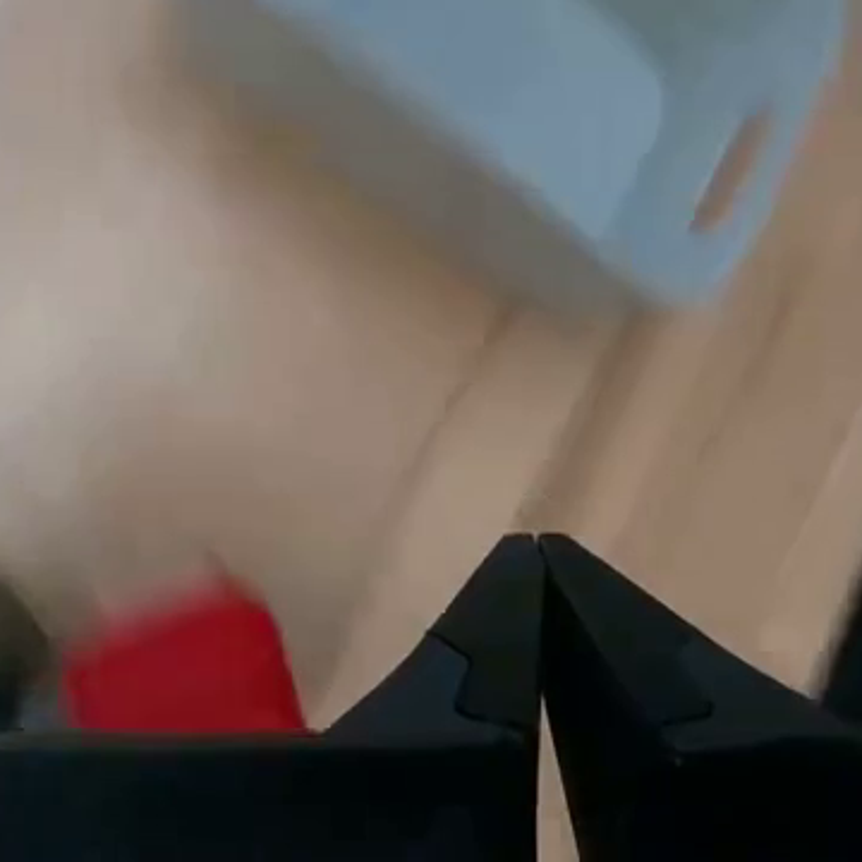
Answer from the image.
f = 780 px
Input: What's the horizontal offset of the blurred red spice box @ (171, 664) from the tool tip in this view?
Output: left 7.3 centimetres
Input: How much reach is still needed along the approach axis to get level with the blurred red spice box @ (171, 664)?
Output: 4.8 centimetres
